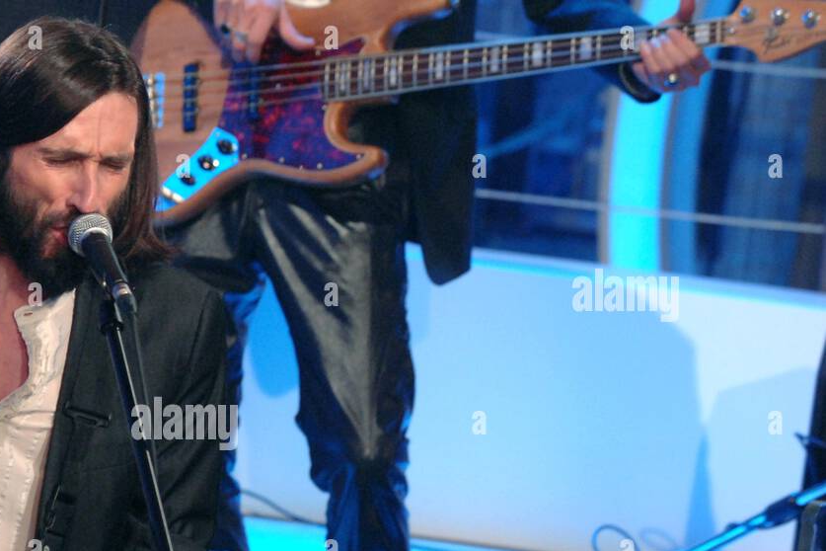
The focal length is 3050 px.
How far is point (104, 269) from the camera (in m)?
4.46
